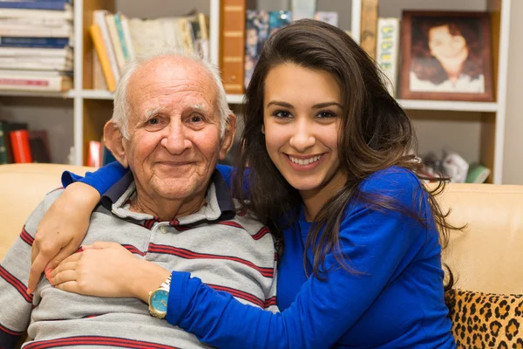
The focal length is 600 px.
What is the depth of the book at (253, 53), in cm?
239.5
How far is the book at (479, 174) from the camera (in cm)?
235.4
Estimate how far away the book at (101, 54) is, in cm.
247.3
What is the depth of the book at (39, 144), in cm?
280.5
